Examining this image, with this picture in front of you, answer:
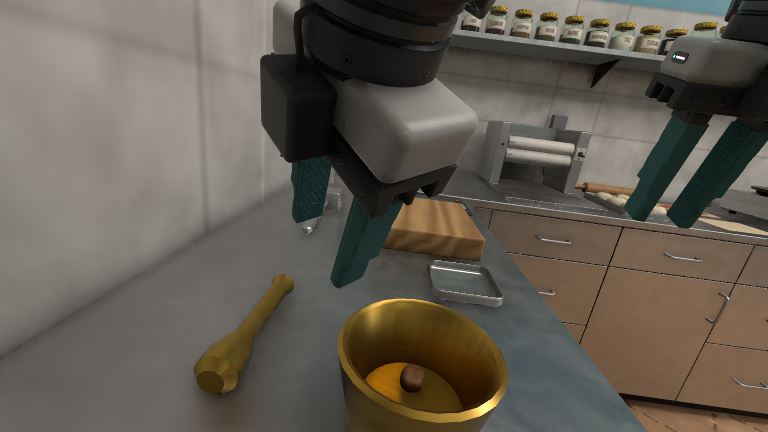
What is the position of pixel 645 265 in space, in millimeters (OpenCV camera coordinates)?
(1029, 195, 1250)

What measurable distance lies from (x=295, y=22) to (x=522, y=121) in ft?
5.91

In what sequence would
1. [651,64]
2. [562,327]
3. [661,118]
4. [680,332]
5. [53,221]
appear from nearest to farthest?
[53,221] → [562,327] → [680,332] → [651,64] → [661,118]

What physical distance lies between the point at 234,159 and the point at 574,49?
1.47 meters

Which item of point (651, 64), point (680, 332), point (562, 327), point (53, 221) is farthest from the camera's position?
point (651, 64)

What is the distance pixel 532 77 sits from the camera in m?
1.62

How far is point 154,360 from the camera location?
0.31 meters

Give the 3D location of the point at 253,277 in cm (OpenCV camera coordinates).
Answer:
(-19.5, 9.2, 47.6)

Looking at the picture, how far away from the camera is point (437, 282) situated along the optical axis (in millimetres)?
526

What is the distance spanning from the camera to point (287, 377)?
1.016 feet

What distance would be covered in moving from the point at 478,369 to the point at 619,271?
4.278 feet

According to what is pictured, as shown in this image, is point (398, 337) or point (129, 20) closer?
point (398, 337)

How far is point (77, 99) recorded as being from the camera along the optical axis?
1.088 ft

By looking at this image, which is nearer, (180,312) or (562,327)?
(180,312)

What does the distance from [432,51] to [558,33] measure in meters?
1.86

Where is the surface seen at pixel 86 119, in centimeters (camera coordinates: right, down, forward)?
(-32.2, -10.5, 34.4)

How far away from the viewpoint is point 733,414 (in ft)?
5.03

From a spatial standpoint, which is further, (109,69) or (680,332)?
(680,332)

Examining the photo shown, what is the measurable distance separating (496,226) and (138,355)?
1.15m

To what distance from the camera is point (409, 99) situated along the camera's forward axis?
12.3 centimetres

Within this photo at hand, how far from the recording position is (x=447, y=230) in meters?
0.64

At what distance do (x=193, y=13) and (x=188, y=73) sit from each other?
90 millimetres

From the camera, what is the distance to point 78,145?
339 millimetres
